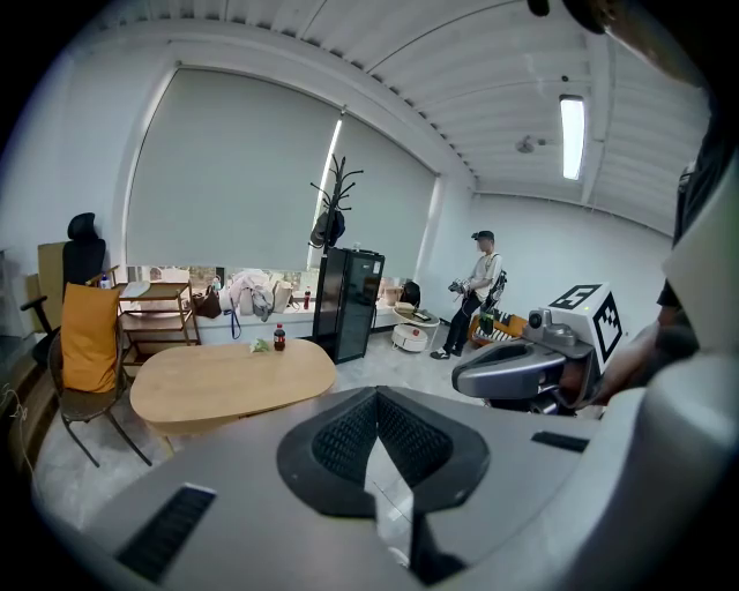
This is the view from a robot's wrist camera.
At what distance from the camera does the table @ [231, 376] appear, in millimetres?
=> 619 millimetres
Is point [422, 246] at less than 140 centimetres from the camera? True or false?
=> false
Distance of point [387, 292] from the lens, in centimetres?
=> 239.3 centimetres
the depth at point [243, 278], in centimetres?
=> 130.2 centimetres
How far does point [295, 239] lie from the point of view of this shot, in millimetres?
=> 1558 millimetres
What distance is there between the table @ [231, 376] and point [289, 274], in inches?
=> 49.7 inches
